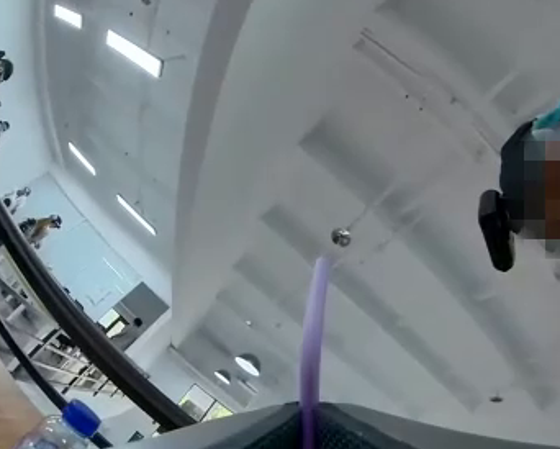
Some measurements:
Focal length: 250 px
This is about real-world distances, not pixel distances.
- the spot at pixel x=436, y=159 to the spot at pixel x=338, y=272 dist: 216 centimetres.
- Euclidean the spot at pixel x=315, y=443–the spot at pixel x=126, y=240: 647 centimetres.
- the spot at pixel x=392, y=354 depth estimate: 383 centimetres.
- the spot at pixel x=315, y=443 depth value: 8 centimetres.
- the spot at pixel x=418, y=249 z distance from camera: 276 centimetres.
- straight-line distance the spot at pixel x=392, y=354 to the spot at pixel x=401, y=125: 382 centimetres.
- further back: the spot at pixel x=401, y=125 or the spot at pixel x=126, y=240: The spot at pixel x=126, y=240.
- closer to viewer the spot at pixel x=436, y=159 vs the spot at pixel x=338, y=272: The spot at pixel x=436, y=159.
